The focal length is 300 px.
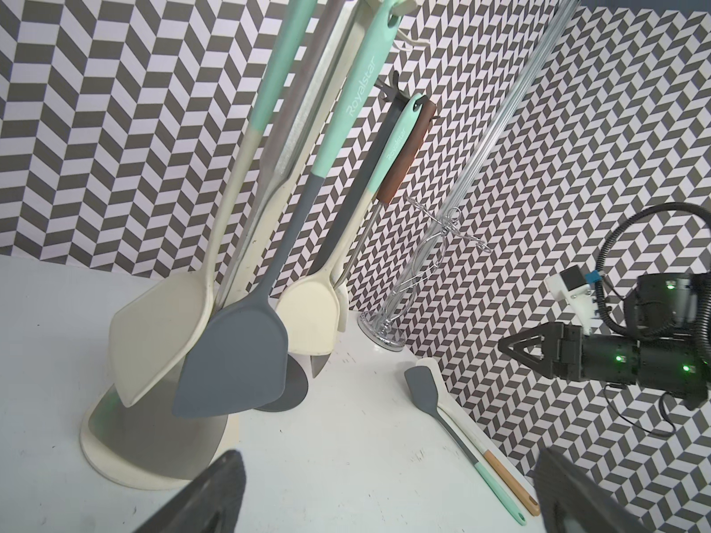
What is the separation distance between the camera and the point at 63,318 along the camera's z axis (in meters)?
0.378

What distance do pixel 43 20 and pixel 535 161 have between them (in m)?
0.893

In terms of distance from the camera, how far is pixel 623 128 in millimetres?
648

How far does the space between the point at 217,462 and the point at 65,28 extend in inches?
19.07

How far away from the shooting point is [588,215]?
0.660 metres

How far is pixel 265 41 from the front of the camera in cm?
46.6

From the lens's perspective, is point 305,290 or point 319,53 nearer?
point 319,53

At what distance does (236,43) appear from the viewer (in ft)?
1.472

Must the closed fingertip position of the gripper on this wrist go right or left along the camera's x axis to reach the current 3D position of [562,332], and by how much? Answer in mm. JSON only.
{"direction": "right", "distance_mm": 249}

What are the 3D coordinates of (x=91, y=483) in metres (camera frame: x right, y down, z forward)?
(-0.219, 0.170, 0.255)

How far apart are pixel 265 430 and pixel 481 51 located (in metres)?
0.840

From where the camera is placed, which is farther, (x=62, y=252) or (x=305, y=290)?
(x=62, y=252)

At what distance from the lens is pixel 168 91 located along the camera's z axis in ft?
1.419

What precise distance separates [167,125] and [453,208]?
71.1cm

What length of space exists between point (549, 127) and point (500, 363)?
22.87 inches

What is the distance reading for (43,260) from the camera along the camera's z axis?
1.460ft

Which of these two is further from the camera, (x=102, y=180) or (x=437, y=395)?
(x=437, y=395)

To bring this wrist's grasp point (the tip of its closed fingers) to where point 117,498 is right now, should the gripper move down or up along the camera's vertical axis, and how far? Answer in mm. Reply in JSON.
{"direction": "down", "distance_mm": 125}

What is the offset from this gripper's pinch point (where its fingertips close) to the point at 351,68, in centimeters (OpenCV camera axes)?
(-0.8, -17.9, 11.7)

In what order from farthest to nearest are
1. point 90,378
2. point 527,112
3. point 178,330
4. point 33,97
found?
point 527,112 → point 33,97 → point 90,378 → point 178,330

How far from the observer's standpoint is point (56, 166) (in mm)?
409

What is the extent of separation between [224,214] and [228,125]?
12.48 inches

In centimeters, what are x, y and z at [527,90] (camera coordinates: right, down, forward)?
(47.1, -44.7, 81.4)

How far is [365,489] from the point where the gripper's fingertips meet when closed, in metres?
0.355

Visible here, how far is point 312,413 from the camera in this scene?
17.29 inches

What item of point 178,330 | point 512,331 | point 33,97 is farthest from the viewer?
point 512,331

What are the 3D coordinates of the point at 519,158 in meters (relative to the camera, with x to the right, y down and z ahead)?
(0.446, -0.271, 0.794)
